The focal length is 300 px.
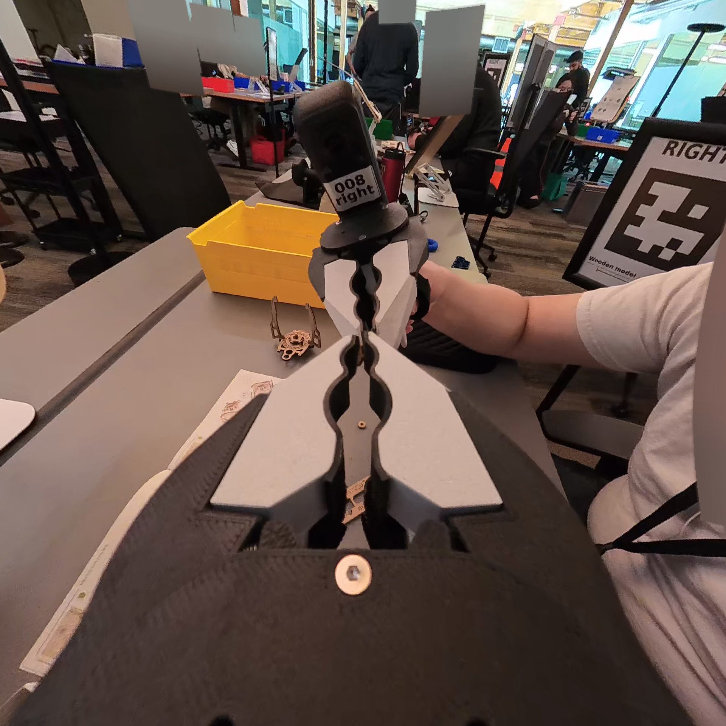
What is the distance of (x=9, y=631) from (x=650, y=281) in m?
0.650

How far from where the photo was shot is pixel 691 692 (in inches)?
10.87

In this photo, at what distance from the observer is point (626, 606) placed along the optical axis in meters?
0.333

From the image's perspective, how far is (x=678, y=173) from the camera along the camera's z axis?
0.530 metres

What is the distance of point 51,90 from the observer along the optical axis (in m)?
1.584

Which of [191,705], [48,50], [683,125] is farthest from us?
[48,50]

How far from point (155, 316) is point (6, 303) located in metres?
1.820

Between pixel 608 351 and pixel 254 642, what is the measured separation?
45.8 cm

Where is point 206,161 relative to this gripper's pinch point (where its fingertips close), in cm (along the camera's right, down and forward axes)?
(-54.4, -68.6, 90.5)

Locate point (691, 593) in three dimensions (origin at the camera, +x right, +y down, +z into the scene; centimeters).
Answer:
(30.0, 21.1, 27.9)

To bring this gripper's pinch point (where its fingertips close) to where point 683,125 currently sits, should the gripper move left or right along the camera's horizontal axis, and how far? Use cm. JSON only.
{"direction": "right", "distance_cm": 53.2}

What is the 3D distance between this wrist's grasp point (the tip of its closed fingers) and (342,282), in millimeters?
69

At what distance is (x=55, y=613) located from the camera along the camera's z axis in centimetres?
22.5

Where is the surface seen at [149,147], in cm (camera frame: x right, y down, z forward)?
(-58.6, -59.2, 83.6)

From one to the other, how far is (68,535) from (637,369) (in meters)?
0.615

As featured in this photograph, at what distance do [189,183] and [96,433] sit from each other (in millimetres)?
944

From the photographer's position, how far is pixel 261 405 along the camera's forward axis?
91mm

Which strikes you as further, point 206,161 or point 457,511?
point 206,161

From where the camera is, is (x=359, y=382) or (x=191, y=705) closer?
(x=191, y=705)

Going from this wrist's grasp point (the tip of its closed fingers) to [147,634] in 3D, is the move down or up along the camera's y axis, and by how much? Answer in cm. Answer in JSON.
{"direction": "down", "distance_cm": 5.4}

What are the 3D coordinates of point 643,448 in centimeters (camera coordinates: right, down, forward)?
(32.6, 9.9, 35.3)

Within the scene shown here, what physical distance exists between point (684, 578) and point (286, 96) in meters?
5.110

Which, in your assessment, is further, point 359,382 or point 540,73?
point 540,73

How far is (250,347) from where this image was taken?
0.461 meters

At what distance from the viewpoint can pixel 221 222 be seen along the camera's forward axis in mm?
567

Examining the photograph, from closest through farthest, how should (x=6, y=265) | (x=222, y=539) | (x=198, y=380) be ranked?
(x=222, y=539) < (x=198, y=380) < (x=6, y=265)

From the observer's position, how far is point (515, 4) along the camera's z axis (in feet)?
14.879
